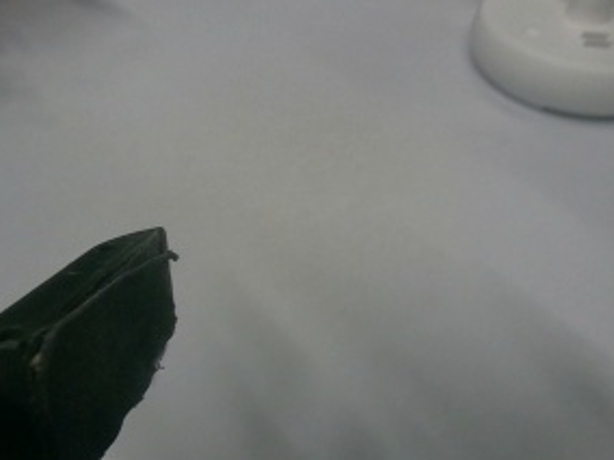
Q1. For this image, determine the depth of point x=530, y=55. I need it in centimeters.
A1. Somewhere near 22.2 cm.

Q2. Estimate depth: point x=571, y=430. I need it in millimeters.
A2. Roughly 134 mm from the viewpoint.

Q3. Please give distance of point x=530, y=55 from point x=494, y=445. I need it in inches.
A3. It's about 7.2 in.

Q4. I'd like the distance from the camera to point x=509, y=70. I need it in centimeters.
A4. Roughly 23.3 cm.

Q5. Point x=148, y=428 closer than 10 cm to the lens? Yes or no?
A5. no

